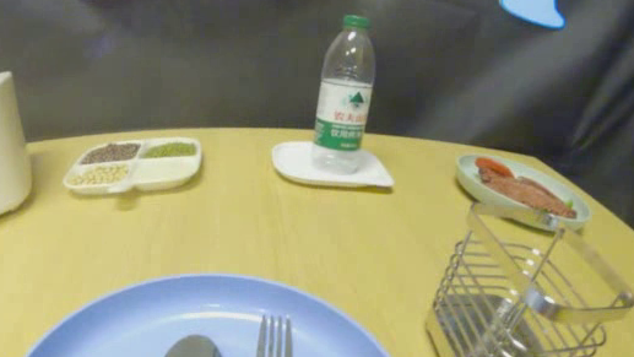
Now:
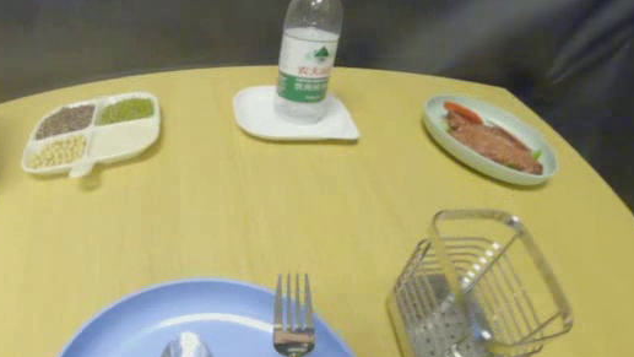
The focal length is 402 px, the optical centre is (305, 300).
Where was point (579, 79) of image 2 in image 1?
[604, 143]
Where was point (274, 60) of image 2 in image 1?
[312, 117]
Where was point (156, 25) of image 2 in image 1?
[204, 83]
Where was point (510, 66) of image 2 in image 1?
[538, 135]
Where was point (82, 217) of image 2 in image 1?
[113, 231]
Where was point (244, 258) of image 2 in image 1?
[272, 276]
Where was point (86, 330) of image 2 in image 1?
[89, 313]
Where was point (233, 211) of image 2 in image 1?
[265, 237]
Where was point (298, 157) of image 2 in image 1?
[333, 199]
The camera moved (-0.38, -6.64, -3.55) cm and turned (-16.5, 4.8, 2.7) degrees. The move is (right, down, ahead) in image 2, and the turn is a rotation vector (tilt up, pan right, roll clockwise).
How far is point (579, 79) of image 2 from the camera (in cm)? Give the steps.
In image 1: (604, 143)
Lens distortion: too large to triangulate
Depth by eye ≈ 66.0 cm
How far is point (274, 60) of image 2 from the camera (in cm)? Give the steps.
In image 1: (312, 117)
Lens distortion: too large to triangulate
Depth by eye ≈ 58.0 cm
